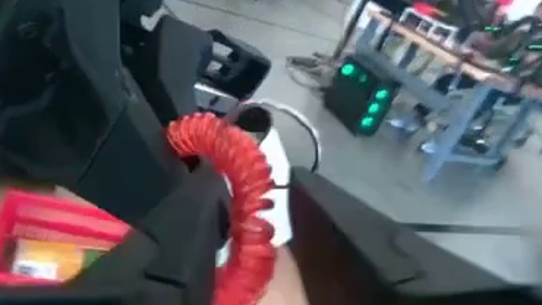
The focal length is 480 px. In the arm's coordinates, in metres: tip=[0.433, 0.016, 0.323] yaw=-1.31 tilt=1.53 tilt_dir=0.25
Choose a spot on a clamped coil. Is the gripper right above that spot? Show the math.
Clamped coil: pixel (238, 210)
Going straight down, the gripper lands at: (259, 185)
Gap right in the picture ≈ -0.003 m
Gap up in the picture ≈ -0.004 m
Picture right, in the arm's axes = (cos(yaw), sin(yaw)) = (cos(-1.31), sin(-1.31)) = (0.258, -0.966)
Picture up, in the arm's axes = (-sin(yaw), cos(yaw)) = (0.966, 0.258)
Move = gap right * picture right + gap up * picture up = -0.003 * (0.258, -0.966) + (-0.004) * (0.966, 0.258) = (-0.005, 0.002) m
Target = tip + move = (0.433, 0.016) + (-0.005, 0.002) = (0.428, 0.018) m
Length of the move = sqrt((-0.005)^2 + 0.002^2) = 0.005 m
Lined up (within 0.02 m)? 0.005 < 0.02, so yes
